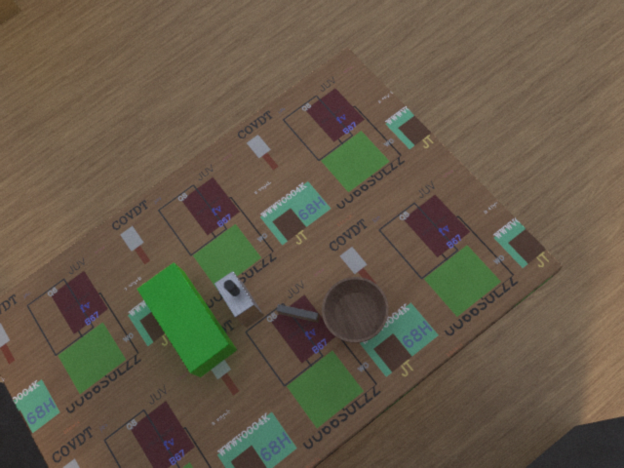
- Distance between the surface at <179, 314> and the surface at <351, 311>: 26.0 centimetres
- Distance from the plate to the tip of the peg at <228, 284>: 3.6 centimetres
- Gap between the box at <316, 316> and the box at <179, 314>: 8.4 centimetres
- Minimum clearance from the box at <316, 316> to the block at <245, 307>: 2.3 centimetres
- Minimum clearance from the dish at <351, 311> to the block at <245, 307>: 9.5 centimetres
